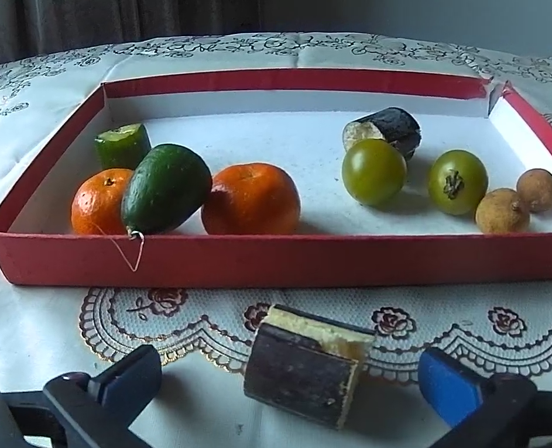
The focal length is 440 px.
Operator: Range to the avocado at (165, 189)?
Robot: 16.9 centimetres
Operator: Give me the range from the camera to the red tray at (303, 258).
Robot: 16.9 centimetres
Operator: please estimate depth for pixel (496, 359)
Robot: 15.3 centimetres
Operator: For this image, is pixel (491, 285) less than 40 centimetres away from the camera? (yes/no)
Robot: Yes
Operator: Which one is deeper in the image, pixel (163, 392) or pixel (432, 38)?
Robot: Pixel (432, 38)
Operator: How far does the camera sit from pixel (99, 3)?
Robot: 71.5 centimetres
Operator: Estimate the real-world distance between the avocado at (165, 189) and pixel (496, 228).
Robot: 15.3 centimetres
